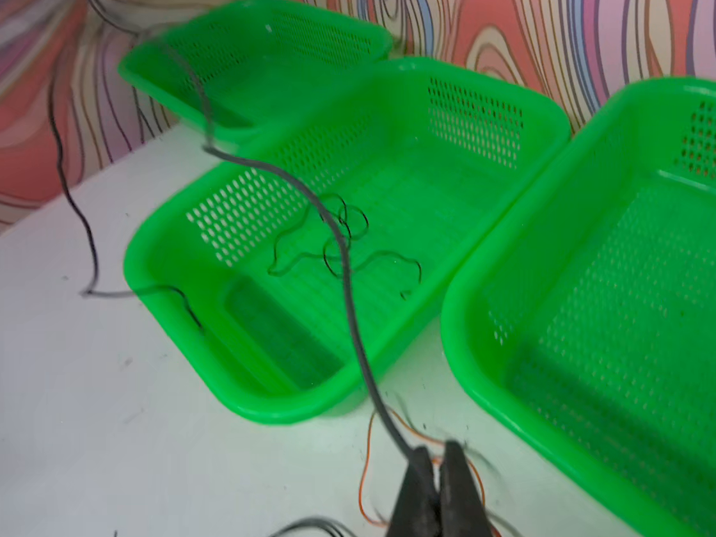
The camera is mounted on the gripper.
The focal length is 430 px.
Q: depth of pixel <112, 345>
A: about 0.476 metres
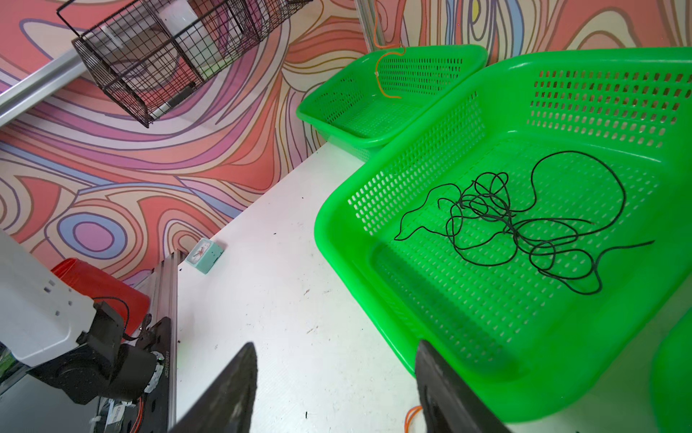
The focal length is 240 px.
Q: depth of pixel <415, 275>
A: about 0.303 metres
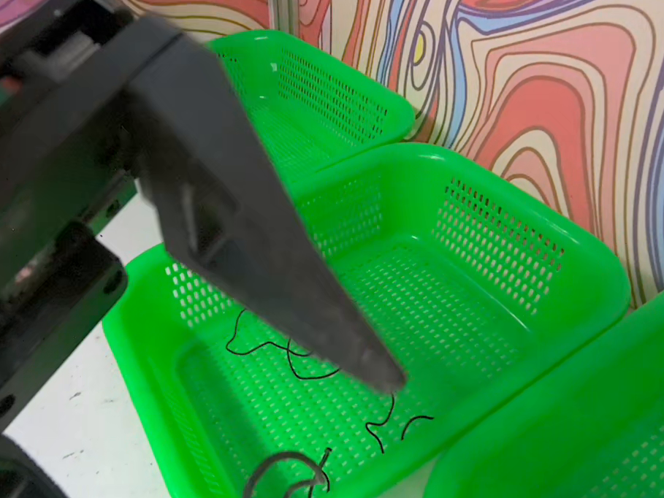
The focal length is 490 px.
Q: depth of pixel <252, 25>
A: about 0.793 metres
